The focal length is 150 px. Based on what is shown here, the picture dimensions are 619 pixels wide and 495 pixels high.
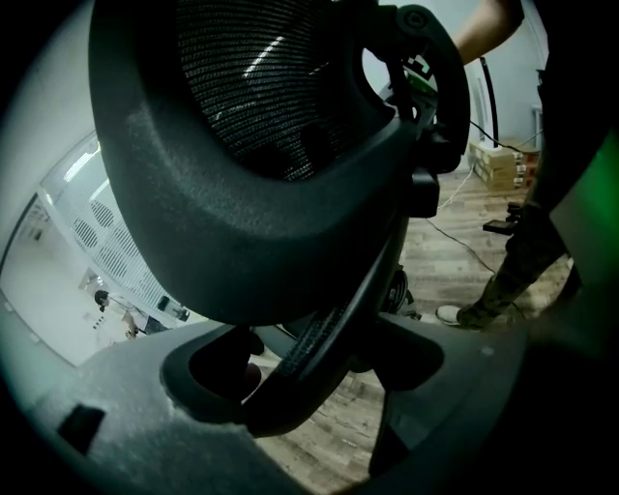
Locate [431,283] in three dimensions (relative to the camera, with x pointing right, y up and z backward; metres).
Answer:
(0.855, -0.263, -0.826)

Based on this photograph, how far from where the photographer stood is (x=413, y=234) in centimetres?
114.5

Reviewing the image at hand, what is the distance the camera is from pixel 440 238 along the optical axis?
965 mm

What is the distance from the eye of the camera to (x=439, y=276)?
0.820 meters

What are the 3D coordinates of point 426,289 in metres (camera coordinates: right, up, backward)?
(0.805, -0.300, -0.828)

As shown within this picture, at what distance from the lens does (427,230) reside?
1086 millimetres

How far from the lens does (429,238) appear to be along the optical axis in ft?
3.375

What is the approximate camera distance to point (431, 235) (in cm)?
103.1

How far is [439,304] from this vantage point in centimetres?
71.8

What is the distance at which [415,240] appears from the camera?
1.104 metres

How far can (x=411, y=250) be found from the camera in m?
1.069
